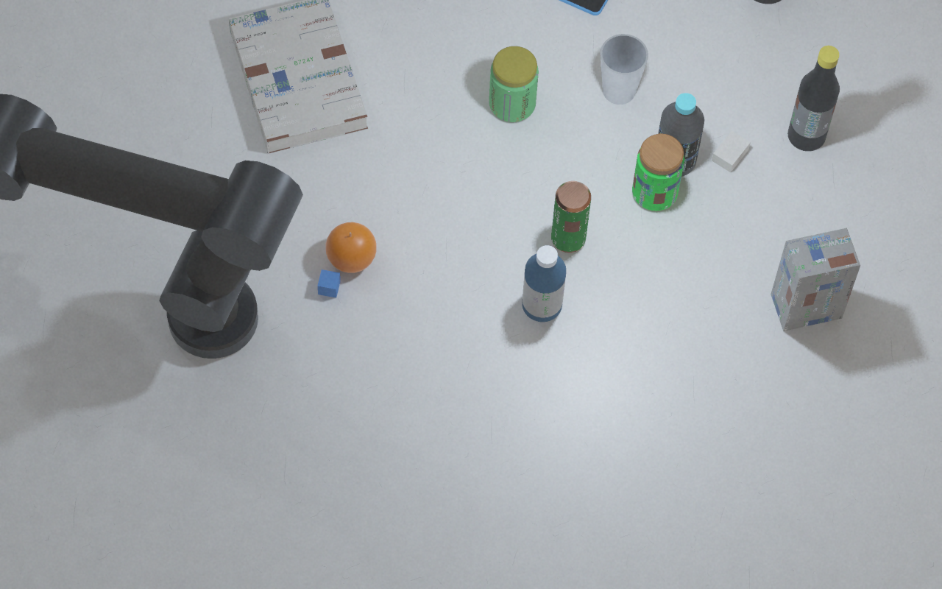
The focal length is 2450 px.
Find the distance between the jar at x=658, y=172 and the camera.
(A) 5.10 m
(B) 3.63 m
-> (B) 3.63 m
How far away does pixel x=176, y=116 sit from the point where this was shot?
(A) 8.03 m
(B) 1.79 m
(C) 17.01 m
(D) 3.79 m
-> (D) 3.79 m
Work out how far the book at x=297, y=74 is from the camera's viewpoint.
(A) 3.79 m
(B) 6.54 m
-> (A) 3.79 m
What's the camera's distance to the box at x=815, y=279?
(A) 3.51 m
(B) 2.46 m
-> (A) 3.51 m
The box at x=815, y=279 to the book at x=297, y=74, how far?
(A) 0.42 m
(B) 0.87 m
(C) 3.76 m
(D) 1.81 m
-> (B) 0.87 m
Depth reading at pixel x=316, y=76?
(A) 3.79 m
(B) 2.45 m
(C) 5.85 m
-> (A) 3.79 m
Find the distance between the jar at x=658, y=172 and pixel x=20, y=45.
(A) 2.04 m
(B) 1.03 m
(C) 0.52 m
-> (B) 1.03 m
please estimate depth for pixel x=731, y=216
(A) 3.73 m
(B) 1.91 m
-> (A) 3.73 m
